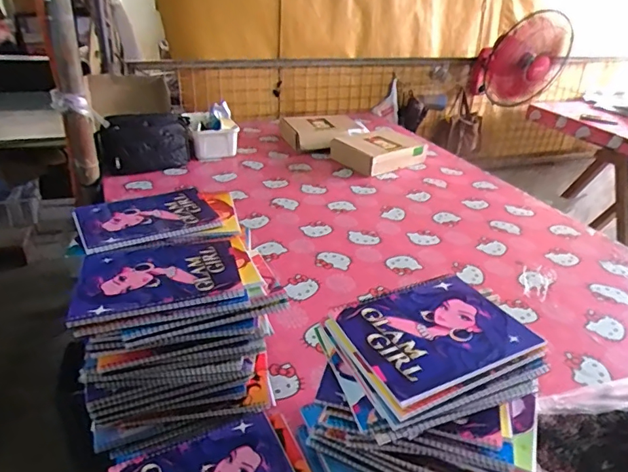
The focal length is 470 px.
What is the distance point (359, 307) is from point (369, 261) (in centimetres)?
54.4

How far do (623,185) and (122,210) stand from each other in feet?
7.508

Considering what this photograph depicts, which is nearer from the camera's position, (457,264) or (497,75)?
(457,264)

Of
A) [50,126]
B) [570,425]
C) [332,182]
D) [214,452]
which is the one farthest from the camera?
[50,126]

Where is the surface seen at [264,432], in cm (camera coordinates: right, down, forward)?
(-6.4, 25.5, 61.3)

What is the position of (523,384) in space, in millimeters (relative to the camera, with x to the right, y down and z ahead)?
(222, 158, 502)

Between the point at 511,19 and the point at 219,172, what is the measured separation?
1.763 meters

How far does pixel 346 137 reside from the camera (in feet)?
5.579

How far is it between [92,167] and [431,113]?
1645 millimetres

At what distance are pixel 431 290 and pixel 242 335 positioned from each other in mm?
245

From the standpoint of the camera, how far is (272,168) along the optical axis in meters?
1.571

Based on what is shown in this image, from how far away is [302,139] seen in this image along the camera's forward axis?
167.9 centimetres

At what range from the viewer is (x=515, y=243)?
1200 mm

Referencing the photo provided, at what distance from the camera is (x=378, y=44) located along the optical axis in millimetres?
2213

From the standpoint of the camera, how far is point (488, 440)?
485 mm

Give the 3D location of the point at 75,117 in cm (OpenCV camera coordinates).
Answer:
(-66.1, -33.0, 131.6)

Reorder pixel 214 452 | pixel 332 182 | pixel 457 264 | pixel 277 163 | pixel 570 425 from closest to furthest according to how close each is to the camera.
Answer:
pixel 214 452 → pixel 570 425 → pixel 457 264 → pixel 332 182 → pixel 277 163

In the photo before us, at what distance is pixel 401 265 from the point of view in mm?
1092

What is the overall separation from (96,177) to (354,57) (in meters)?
1.273

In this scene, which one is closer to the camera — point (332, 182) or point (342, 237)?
point (342, 237)

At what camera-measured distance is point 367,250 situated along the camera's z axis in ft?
3.749

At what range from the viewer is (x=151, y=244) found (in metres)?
0.686

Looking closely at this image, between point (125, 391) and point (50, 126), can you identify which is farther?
point (50, 126)
